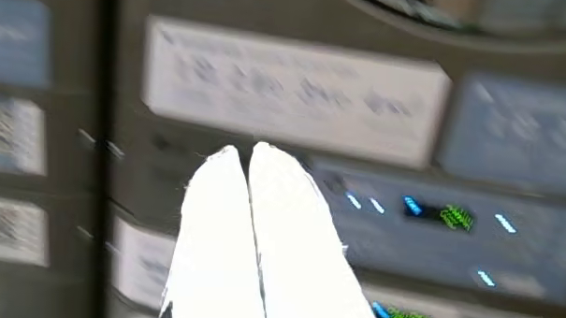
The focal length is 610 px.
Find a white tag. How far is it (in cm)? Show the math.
Pixel: (337, 100)
Opposite edges: (146, 68), (440, 118)
Apparent size = sqrt((440 - 146)**2 + (118 - 68)**2) = 298 px
True size ~ 28.5 cm
Depth = focal length * true size / apparent size = 610 * 28.5 / 298 = 58.3 cm
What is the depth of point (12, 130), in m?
0.706
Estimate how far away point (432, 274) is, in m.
0.624
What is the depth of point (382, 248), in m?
0.624
